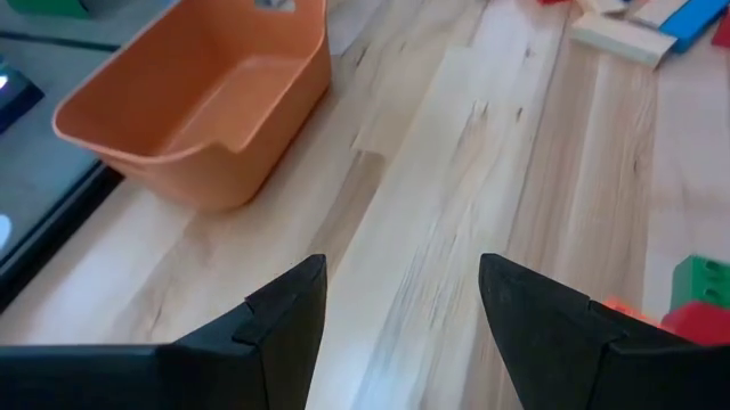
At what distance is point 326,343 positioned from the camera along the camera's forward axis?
221 mm

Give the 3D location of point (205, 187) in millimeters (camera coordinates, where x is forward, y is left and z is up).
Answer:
(250, 110, 14)

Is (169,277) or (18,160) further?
(18,160)

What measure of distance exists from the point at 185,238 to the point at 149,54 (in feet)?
0.548

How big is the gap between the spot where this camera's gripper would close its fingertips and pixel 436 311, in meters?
0.123

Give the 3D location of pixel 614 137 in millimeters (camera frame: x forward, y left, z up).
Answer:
(267, -179, 52)

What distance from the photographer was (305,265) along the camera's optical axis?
96mm

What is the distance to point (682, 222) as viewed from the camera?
0.224 metres

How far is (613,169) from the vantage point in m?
0.253

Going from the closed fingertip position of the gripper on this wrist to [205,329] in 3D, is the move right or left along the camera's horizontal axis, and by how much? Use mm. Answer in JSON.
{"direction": "left", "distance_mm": 38}

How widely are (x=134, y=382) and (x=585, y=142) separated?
11.90 inches

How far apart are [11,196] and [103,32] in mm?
1277

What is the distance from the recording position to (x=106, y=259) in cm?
28.3

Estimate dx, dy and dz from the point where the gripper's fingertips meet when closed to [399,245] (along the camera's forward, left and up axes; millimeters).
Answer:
(139, -11, -6)

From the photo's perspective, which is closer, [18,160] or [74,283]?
[74,283]

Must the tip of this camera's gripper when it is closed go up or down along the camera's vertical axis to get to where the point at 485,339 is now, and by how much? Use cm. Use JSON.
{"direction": "down", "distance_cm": 5.5}

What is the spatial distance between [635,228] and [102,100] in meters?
0.390

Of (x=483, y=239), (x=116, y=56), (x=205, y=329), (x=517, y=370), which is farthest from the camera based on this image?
(x=116, y=56)

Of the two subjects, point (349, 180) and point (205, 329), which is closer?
point (205, 329)

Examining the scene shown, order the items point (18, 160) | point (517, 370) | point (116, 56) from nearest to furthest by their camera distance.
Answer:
point (517, 370)
point (116, 56)
point (18, 160)

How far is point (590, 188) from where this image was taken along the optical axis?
0.248m

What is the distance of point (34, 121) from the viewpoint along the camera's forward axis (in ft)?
6.195

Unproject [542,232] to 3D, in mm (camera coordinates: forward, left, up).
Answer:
(237, -112, -16)

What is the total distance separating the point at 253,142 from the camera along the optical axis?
10.15 inches

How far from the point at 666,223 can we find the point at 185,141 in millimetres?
377

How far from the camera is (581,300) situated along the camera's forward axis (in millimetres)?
75

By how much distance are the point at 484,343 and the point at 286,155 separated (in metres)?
0.208
